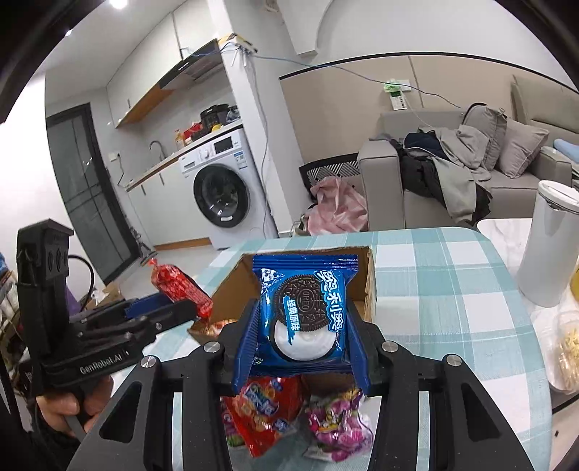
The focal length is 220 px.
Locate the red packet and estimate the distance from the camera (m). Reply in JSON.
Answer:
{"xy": [179, 290], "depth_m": 0.161}

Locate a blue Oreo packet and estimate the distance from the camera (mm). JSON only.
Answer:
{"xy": [306, 308], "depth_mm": 103}

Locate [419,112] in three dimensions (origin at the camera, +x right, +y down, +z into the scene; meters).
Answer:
(0.859, -0.994, 1.193)

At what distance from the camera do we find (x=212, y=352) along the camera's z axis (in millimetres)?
72

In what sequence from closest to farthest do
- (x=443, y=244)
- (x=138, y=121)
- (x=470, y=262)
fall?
(x=470, y=262), (x=443, y=244), (x=138, y=121)

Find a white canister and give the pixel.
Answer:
(550,246)

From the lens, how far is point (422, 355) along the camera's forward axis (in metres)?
0.225

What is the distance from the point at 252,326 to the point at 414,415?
0.244 feet

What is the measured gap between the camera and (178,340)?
0.365 meters

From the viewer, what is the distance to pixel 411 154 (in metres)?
0.990

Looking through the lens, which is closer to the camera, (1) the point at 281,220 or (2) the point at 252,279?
(2) the point at 252,279

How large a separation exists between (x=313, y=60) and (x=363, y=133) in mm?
770

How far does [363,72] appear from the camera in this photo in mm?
1248

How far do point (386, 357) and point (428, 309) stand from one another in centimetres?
26.8

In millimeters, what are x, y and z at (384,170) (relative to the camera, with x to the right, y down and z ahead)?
(384, -364, 912)

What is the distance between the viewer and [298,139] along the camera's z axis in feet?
5.691

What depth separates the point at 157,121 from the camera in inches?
76.80

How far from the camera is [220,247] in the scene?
182.3cm

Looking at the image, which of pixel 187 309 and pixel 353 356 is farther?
pixel 187 309

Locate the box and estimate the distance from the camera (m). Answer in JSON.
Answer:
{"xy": [369, 286], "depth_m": 0.212}

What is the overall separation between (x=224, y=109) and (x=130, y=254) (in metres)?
1.961
